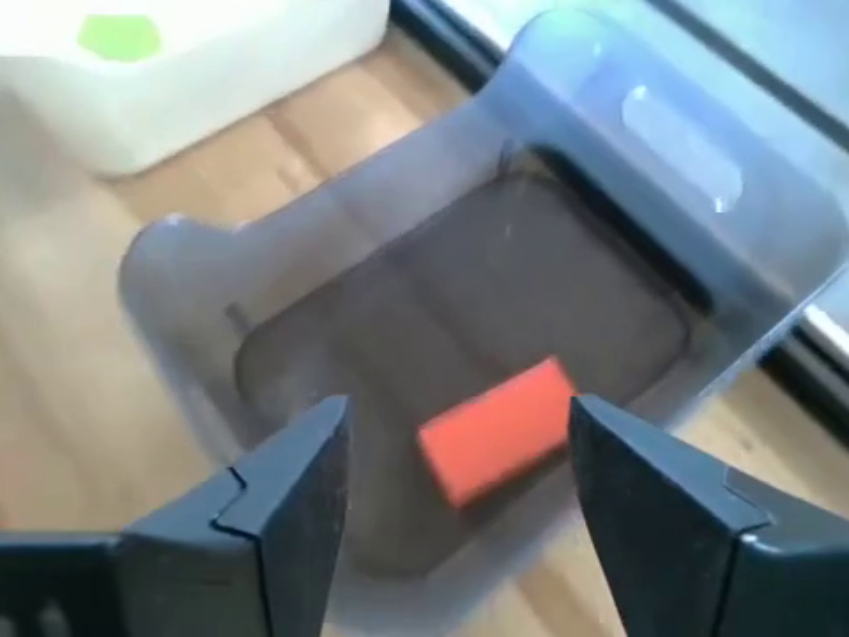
Prompt: Give the lateral move that would center the gripper on the green block.
a: right 6.0 inches
b: left 6.0 inches
Response: b

Prompt: what's the forward distance to the white bin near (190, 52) from the fingertips along the gripper's pointing direction
a: 3.6 inches
b: 6.7 inches
Response: b

Prompt: In the image seen by the wrist camera, must the arm shift upward or downward to aim at the green block?
a: up
b: down
Response: a

Prompt: If you want to line up with the white bin, is it a left or a right move?
a: left
b: right
Response: a

Prompt: Determine the axial distance between the fingertips and the green block.
a: 13.0 inches
b: 32.5 inches
c: 8.2 inches
d: 20.5 inches
Response: c

